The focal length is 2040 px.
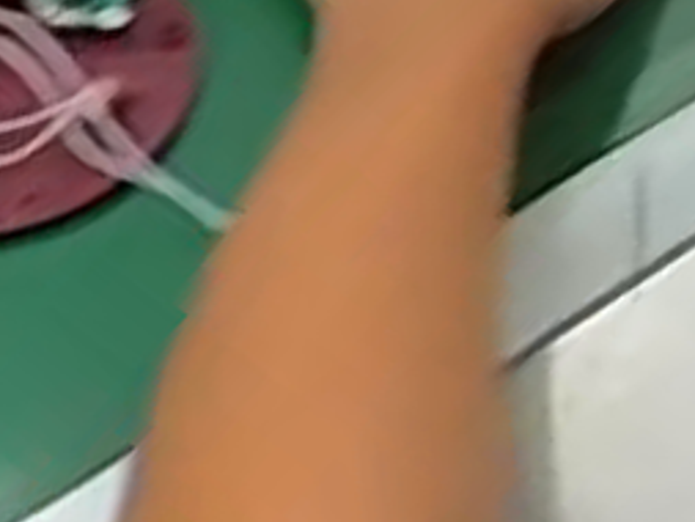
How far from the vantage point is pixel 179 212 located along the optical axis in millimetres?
581

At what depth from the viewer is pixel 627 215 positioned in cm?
59.7

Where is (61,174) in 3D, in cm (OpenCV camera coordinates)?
(-7.8, -2.4, 58.0)

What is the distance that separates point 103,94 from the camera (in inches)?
23.11

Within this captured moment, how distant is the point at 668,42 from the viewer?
0.655 metres

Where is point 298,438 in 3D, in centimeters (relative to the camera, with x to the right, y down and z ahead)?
(-1.0, 3.5, 40.4)

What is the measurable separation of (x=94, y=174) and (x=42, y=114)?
0.024 metres

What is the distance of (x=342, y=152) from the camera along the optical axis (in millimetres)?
490

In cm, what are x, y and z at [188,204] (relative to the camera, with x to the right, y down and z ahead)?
(-4.4, -1.5, 58.1)

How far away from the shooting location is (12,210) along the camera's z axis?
58.3cm

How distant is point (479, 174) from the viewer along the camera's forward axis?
466mm

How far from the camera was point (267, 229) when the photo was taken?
18.80 inches

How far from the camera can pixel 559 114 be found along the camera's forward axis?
655 millimetres

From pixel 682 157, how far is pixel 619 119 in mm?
69
